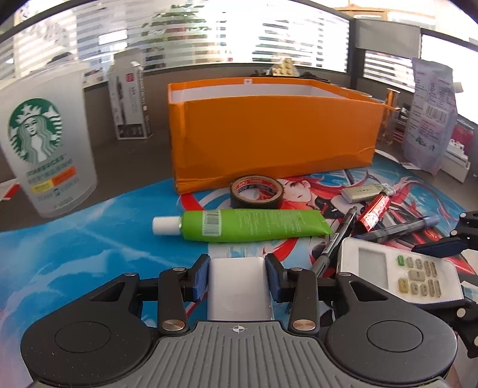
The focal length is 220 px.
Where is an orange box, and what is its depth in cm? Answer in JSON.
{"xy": [233, 128], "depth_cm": 21.1}
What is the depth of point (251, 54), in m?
0.453
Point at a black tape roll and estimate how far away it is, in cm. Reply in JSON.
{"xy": [269, 186], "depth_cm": 24.1}
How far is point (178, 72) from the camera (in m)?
0.405
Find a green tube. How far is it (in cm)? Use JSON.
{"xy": [228, 225], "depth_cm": 18.3}
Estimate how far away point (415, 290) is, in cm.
12.1
